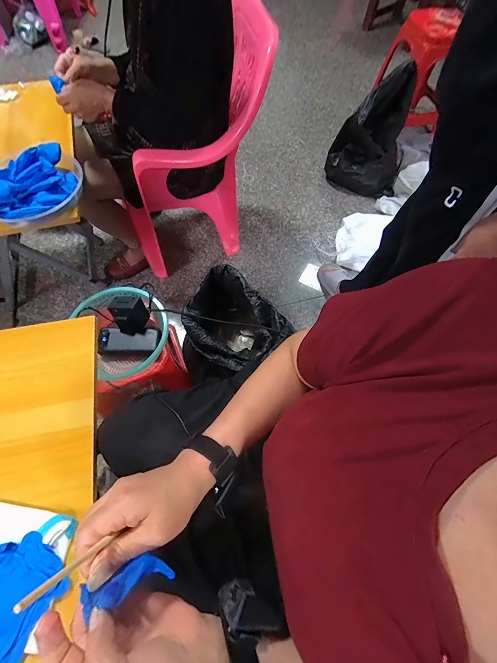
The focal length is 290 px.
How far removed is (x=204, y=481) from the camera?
0.318 m

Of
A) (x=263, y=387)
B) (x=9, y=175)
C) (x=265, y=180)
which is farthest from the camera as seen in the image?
(x=265, y=180)

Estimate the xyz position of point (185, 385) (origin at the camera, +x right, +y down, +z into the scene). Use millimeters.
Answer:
(-171, 145, 792)

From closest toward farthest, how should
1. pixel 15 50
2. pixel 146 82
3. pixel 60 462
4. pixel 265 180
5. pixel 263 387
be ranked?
pixel 263 387, pixel 60 462, pixel 146 82, pixel 265 180, pixel 15 50

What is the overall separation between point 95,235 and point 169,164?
568 mm

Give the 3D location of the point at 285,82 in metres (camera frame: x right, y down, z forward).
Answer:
(0.203, -1.356, 1.604)

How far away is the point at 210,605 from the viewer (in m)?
0.352

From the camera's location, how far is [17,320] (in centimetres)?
105.2

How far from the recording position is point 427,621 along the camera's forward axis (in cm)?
17.7

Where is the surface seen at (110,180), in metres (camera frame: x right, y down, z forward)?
(-0.386, -0.420, 0.821)

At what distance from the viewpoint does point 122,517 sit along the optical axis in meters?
0.268

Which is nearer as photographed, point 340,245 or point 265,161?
point 340,245

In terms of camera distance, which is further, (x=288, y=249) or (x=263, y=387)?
(x=288, y=249)

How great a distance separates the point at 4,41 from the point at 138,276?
1.673 m

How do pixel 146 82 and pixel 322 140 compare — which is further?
pixel 322 140

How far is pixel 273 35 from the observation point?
67.2 centimetres

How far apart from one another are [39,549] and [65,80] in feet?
3.151

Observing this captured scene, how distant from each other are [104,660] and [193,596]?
159 millimetres

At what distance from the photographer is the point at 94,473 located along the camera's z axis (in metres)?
0.448

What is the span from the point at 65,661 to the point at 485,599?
313 mm

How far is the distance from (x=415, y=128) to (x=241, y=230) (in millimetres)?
1022

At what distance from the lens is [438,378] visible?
0.198m

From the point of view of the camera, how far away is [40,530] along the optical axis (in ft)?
1.337
